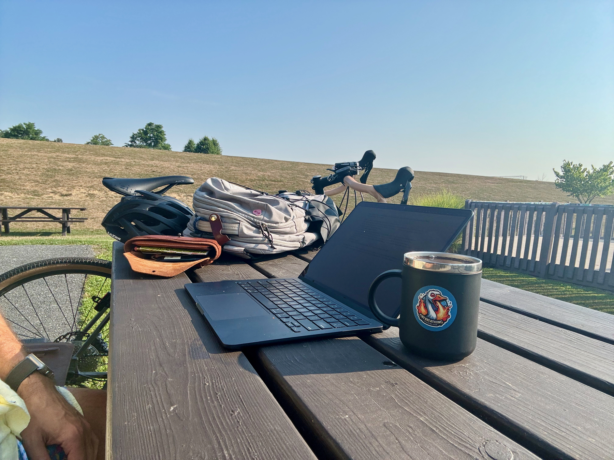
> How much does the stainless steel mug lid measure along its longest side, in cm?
The physical length of the stainless steel mug lid comes to roughly 8.1 cm.
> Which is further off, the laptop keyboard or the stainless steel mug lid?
Comparing how far the laptop keyboard and the stainless steel mug lid are from the camera, the farther is the laptop keyboard.
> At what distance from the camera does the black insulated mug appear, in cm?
The camera is separated from the black insulated mug by 44.1 cm.
